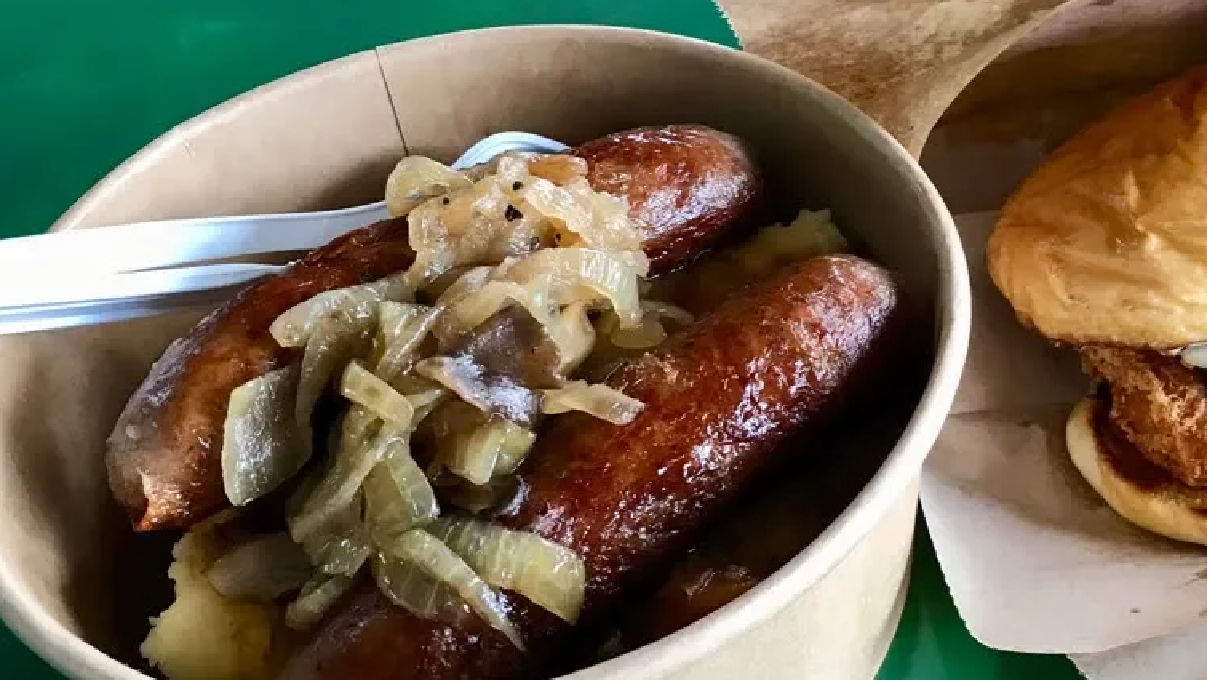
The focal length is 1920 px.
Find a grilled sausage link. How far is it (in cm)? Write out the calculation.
Pixel: (240, 346)
Opposite edges: (104, 450), (737, 143)
Apparent size = √((737 - 104)² + (450 - 143)²) = 704 px
Physical size ≈ 11.3 cm
Distance = focal length · physical size / apparent size = 1920 · 11.3 / 704 = 30.8 cm
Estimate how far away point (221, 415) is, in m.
0.294
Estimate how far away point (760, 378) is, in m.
0.303
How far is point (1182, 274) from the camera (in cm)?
36.8
